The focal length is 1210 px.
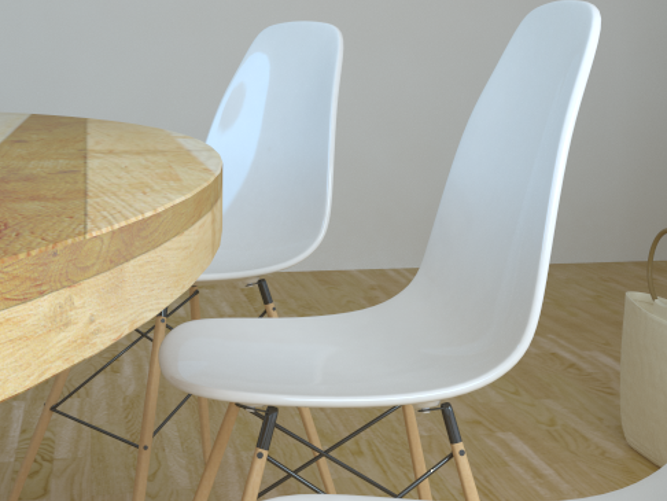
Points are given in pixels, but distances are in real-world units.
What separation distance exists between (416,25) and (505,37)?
379 millimetres

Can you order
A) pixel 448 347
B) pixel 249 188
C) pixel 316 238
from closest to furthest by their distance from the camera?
pixel 448 347
pixel 316 238
pixel 249 188

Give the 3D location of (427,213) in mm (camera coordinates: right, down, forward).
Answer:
(379, -150, 4905)

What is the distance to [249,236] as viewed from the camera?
7.61ft

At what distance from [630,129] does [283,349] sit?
12.3 ft

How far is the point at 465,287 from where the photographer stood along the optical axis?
1.59 m

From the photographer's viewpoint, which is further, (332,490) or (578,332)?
(578,332)

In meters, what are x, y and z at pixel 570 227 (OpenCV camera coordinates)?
(0.98, -0.10, 5.04)

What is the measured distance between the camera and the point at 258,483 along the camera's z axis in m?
1.37

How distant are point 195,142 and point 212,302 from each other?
111 inches

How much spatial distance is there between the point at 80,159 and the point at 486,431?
5.89 ft

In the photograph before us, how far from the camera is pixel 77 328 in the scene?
2.14 ft

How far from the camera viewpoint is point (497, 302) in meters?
1.48

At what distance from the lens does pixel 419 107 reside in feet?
15.9

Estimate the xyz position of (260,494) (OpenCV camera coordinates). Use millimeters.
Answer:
(-95, 315, 1638)

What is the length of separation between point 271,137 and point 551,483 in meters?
0.87

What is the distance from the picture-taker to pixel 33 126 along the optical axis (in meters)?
1.70

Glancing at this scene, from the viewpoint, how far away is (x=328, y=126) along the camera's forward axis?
2.17 metres

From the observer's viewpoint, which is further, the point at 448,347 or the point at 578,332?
the point at 578,332

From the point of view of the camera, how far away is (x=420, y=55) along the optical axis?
189 inches

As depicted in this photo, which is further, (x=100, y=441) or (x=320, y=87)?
(x=100, y=441)

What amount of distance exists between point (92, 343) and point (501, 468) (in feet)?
6.41

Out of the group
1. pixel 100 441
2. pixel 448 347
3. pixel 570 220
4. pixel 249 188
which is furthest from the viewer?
pixel 570 220
